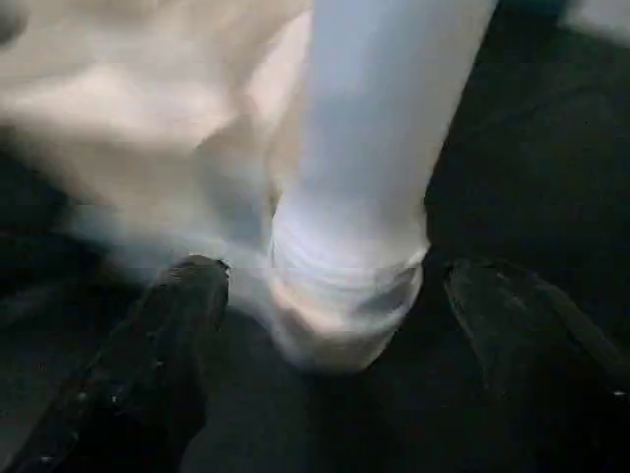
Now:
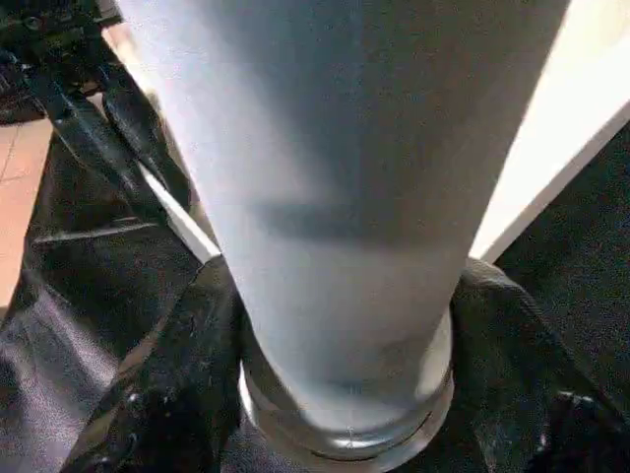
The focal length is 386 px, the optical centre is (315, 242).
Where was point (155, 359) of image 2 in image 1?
on the gripper
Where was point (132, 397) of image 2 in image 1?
moved
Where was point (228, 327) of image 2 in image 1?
on the gripper
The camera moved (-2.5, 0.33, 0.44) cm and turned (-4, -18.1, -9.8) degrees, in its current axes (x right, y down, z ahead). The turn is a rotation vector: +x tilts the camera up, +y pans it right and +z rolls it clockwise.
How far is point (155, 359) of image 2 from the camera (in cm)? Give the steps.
In image 1: it moves with the camera, so can't triangulate
Depth by eye ≈ 6.5 cm
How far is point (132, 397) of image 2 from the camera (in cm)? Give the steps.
In image 1: it moved, so can't triangulate
Depth by eye ≈ 5.8 cm
